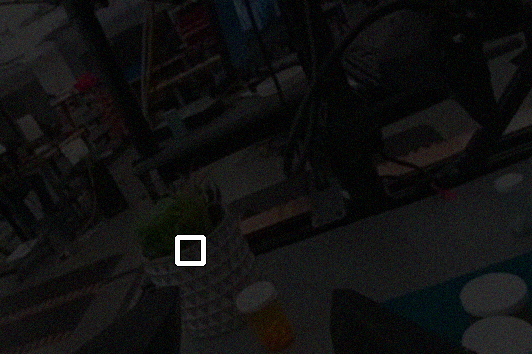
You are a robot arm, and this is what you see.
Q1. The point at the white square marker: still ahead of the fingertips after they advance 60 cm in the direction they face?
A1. Nope

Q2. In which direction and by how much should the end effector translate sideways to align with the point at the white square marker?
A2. 3.8 cm to the left

